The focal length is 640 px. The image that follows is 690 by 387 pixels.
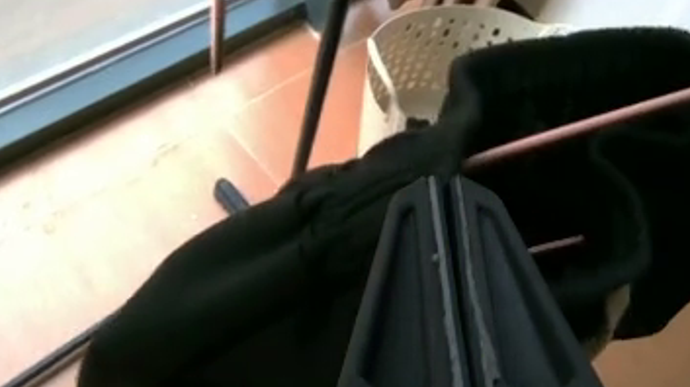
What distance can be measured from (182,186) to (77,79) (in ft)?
1.01

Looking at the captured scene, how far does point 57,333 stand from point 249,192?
427 mm

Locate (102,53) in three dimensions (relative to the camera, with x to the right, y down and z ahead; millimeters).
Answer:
(-487, -282, 1350)

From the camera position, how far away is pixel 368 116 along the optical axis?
124.7cm

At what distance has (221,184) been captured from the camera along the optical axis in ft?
4.17

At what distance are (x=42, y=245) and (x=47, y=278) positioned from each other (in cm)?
6.4

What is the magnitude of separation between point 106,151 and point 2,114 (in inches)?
7.62

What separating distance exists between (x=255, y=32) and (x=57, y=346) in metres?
0.78

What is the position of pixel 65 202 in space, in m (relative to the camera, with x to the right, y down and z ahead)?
(-0.511, 0.018, 1.217)

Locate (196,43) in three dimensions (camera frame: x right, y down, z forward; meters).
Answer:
(-0.313, -0.318, 1.409)

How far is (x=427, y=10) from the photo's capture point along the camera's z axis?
126.3 centimetres

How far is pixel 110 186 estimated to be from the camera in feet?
4.09

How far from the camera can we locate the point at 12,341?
1.09 m

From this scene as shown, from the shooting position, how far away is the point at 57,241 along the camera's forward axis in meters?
1.18

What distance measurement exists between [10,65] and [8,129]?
0.426 feet

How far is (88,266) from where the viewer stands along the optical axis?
1.17 meters

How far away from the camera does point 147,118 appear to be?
1334 millimetres

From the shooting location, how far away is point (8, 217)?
1.19 meters
